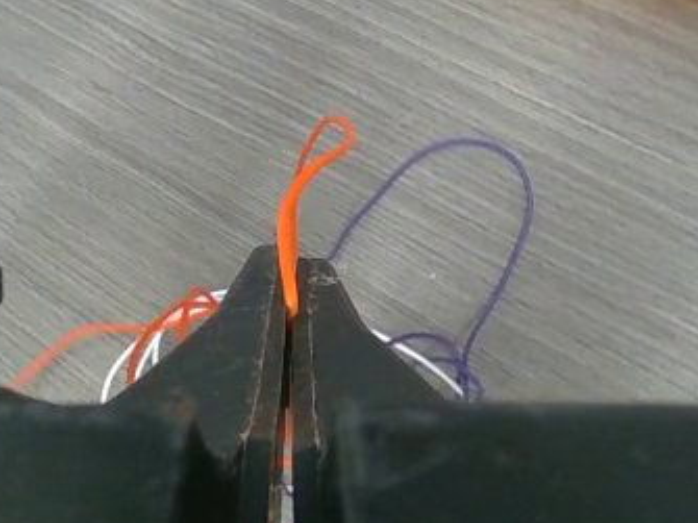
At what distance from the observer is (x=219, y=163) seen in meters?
0.333

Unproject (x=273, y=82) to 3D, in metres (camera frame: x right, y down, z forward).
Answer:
(-0.031, -0.075, 0.336)

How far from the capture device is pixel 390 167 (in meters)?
0.322

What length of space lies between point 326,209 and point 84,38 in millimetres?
139

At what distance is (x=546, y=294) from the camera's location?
0.998 feet

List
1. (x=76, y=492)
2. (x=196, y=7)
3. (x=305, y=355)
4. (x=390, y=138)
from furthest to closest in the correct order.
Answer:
(x=196, y=7)
(x=390, y=138)
(x=305, y=355)
(x=76, y=492)

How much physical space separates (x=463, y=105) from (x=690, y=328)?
0.380 ft

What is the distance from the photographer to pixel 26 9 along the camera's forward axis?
36.2cm

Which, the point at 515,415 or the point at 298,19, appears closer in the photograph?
the point at 515,415

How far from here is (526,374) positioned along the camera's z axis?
0.987 feet

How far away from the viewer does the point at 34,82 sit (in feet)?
1.162

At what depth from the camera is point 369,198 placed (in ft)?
1.053

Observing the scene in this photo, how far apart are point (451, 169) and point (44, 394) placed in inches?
7.29

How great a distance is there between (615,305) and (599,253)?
2.0 centimetres

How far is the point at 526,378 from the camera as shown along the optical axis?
0.301 m

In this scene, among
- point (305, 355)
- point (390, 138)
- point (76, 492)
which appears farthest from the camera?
point (390, 138)

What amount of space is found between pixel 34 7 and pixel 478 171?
0.712 ft

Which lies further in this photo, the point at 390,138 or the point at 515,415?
the point at 390,138

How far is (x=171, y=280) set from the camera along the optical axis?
328 millimetres

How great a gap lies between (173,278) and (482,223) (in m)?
0.124

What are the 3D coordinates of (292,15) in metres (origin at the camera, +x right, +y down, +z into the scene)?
(-0.024, -0.105, 0.339)

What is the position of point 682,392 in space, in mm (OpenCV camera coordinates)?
(115, 45, 292)
